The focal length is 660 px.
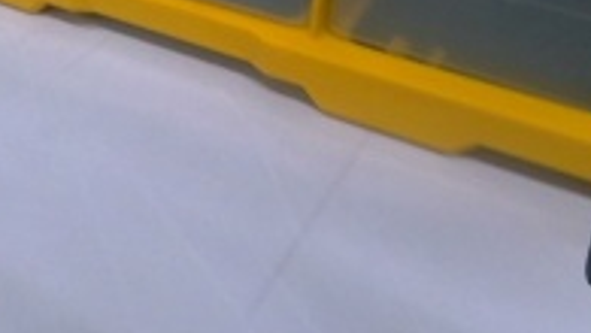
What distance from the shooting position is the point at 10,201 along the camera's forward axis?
0.202m

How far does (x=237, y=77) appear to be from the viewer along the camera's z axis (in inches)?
10.43

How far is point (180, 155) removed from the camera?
0.746 feet

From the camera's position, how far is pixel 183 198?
212mm

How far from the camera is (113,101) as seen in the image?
245mm

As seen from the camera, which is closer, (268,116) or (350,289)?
(350,289)

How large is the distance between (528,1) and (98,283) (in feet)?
0.507

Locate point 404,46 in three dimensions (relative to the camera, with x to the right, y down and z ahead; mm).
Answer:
(37, -42, 235)

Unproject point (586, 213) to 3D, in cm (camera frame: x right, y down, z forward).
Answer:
(9.2, 1.5, 22.6)

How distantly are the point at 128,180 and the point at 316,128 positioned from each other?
0.072m

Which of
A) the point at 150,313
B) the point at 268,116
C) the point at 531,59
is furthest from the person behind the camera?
the point at 268,116

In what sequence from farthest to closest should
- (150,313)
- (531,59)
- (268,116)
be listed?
(268,116) > (531,59) > (150,313)

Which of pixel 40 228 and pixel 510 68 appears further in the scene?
pixel 510 68

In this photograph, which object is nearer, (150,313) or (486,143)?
(150,313)

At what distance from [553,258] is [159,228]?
0.120 metres

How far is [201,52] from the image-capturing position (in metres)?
0.275

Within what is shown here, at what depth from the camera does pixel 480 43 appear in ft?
0.735

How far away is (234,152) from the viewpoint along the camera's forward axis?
0.231 metres

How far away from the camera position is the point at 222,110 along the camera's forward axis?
0.813 feet

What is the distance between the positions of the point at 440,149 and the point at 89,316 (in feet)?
0.435

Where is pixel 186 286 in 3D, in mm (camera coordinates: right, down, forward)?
(-31, 34, 187)

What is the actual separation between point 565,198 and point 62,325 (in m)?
0.165

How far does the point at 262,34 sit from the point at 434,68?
63mm
